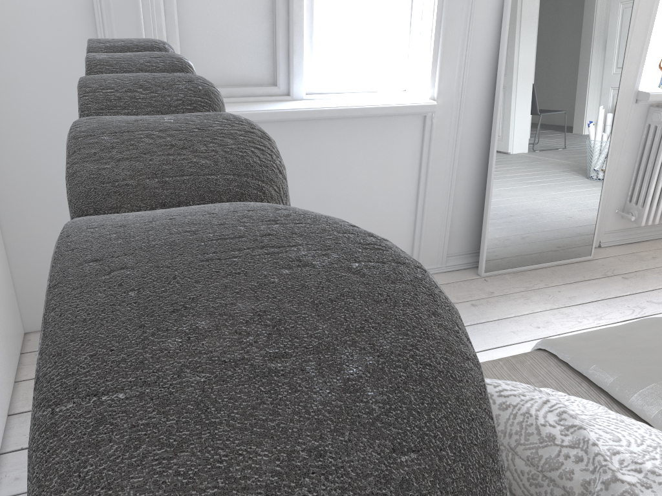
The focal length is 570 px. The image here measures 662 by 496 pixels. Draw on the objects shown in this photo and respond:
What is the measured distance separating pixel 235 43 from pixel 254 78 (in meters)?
0.15

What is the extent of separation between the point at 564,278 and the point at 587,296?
0.18m

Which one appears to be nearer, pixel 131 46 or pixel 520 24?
pixel 131 46

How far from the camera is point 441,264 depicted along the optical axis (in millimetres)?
2749

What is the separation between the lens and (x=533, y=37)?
240 cm

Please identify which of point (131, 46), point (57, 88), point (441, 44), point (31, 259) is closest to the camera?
point (131, 46)

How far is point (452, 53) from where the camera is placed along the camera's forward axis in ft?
7.67

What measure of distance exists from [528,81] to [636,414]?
176 cm

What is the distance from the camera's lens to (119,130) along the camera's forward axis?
278 mm

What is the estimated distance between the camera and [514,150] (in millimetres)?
2552

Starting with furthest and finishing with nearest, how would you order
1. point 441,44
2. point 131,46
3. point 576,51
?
point 576,51, point 441,44, point 131,46

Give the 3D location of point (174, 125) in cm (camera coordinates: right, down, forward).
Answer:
(-8, -6, 29)

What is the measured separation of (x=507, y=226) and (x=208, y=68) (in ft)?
4.93

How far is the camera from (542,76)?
247cm

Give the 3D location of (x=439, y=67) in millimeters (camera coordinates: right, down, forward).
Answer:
(441, -727, 2334)

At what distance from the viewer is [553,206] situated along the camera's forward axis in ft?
8.97

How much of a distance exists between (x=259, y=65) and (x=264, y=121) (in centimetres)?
29

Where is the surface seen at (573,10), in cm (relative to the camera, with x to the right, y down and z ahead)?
(103, -100, 242)

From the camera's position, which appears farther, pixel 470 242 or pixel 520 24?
pixel 470 242

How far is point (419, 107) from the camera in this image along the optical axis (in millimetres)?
2300

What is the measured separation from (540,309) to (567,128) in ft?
2.78

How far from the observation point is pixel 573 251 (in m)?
2.88

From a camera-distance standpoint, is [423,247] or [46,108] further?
[423,247]
